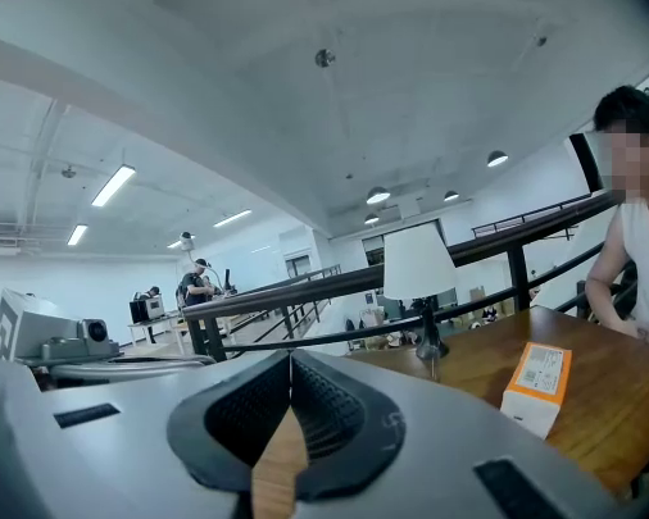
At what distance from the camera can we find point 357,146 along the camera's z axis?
3.580 m

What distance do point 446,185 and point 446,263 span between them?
6.671m

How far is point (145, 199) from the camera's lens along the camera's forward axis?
283.7cm

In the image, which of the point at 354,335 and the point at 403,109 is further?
the point at 403,109

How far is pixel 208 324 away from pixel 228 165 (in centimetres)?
148.2

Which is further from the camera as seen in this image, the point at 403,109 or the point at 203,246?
the point at 203,246

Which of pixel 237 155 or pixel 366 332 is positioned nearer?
pixel 366 332

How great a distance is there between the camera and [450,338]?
0.543m

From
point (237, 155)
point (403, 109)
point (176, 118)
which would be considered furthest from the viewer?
point (403, 109)

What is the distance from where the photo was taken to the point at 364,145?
3.593m

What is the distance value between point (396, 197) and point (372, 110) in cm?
357.4

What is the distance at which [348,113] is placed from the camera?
2.739 metres

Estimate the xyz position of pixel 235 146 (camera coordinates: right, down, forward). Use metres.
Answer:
(-0.878, -1.169, 1.690)

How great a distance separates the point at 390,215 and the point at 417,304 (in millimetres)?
6405

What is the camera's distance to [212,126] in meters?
1.362

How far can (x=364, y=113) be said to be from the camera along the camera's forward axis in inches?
110.69

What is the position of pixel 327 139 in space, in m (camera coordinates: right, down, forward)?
(0.108, -2.163, 3.201)

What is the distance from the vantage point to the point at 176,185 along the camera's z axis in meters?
2.928

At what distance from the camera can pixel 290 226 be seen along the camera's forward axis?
5224mm

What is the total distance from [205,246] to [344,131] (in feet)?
15.159

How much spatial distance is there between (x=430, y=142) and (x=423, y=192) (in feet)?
7.633

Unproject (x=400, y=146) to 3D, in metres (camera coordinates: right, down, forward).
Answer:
(1.705, -2.416, 3.836)

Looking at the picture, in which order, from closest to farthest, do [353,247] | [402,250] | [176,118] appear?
[402,250] < [176,118] < [353,247]
